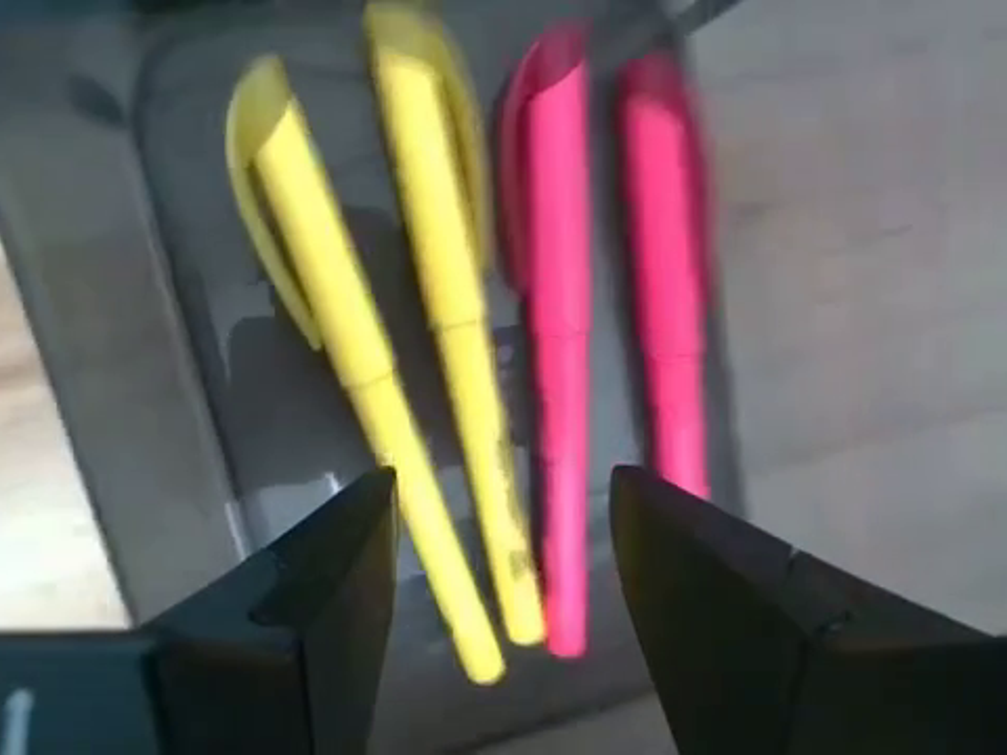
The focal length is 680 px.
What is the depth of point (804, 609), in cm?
6.2
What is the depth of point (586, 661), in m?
0.163
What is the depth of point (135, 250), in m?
0.134
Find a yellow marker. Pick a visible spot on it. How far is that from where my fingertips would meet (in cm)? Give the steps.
Where the fingertips would meet: pixel (511, 502), depth ≈ 11.0 cm
Yellow marker: pixel (271, 154), depth ≈ 12.1 cm
Forward = object depth − fingertip depth = 12.1 − 11.0 = 1.1 cm
Right of the fingertips ≈ -4.2 cm
Down from the fingertips ≈ -6.0 cm
Total distance = √(forward² + right² + down²) = √(1.1² + (-4.2)² + (-6.0)²) = 7.4 cm
